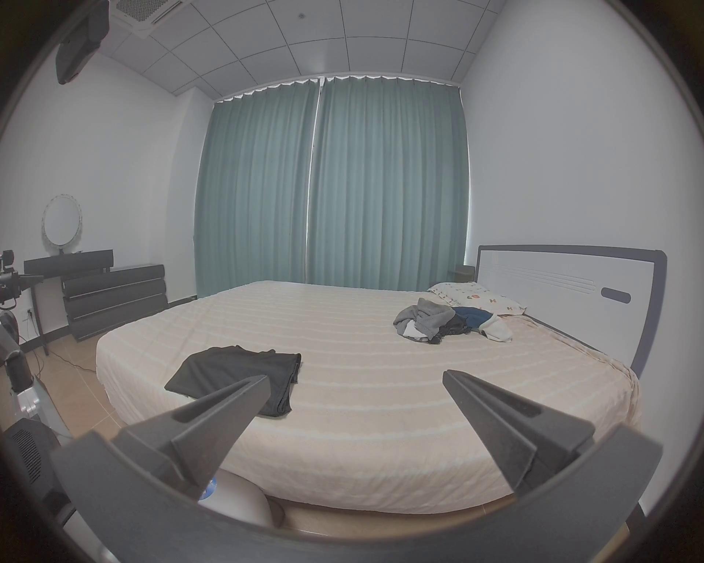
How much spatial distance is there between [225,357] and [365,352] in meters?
0.418

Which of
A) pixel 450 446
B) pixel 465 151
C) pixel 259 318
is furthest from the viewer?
pixel 465 151

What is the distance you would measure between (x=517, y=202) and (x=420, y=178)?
3.332ft

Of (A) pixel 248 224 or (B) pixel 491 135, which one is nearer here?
(B) pixel 491 135

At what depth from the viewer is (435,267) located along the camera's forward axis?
6.257 ft

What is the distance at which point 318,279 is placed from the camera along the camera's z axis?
2.023 metres

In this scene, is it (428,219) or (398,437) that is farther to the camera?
(428,219)

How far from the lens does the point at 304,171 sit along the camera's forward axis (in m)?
1.835

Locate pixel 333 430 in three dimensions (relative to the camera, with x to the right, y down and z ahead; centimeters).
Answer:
(-3.3, 27.5, 29.9)

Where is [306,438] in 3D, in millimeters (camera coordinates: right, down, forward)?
(-80, 280, 277)

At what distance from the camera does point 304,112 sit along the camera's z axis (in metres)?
1.707

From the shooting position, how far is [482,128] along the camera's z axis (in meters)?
1.264

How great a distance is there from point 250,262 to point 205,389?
6.555 feet

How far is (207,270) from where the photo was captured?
214.9cm

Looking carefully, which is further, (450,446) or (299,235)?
(299,235)

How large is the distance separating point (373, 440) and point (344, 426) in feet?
0.201

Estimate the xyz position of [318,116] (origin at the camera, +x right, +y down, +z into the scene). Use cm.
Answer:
(-36.2, -185.0, 170.2)

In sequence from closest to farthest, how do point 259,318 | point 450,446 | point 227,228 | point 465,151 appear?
point 450,446 → point 259,318 → point 465,151 → point 227,228

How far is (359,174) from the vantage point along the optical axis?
1799 mm

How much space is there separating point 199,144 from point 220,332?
9.237 feet

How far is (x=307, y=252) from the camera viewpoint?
1.981 meters

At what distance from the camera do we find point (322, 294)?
1367 millimetres

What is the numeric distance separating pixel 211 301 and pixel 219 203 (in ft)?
5.667
